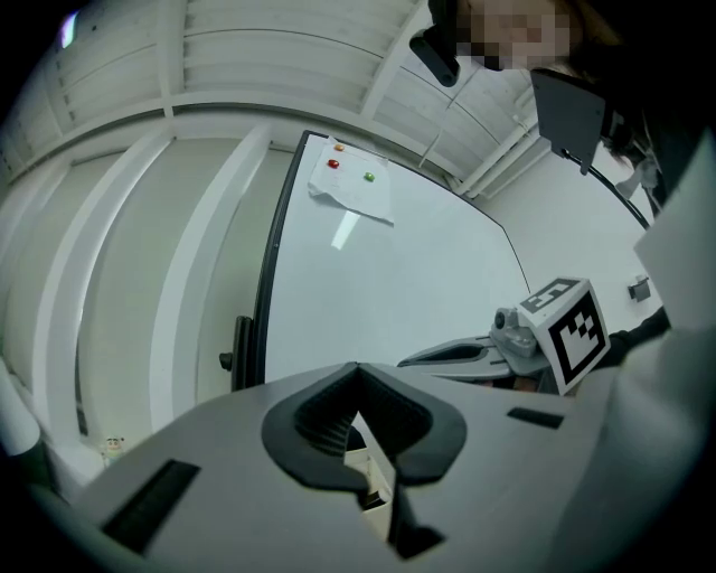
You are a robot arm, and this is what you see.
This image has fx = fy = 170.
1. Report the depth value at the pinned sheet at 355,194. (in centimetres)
36.9 cm, roughly.
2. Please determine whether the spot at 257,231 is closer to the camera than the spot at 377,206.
nope
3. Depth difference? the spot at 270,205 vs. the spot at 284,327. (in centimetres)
Looks like 63.5 cm.
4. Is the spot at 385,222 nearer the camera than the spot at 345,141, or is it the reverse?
Should be the spot at 385,222.
